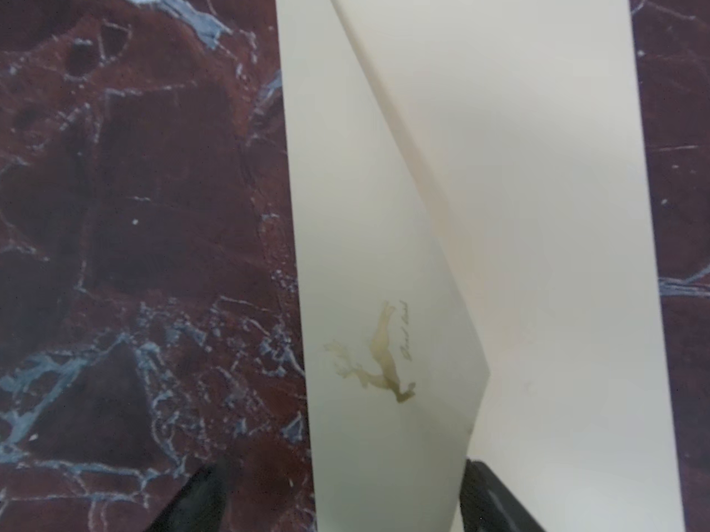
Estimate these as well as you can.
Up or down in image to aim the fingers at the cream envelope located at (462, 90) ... Up
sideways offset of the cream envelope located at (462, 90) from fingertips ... Right 0.039 m
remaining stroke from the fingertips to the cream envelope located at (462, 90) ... 0.067 m
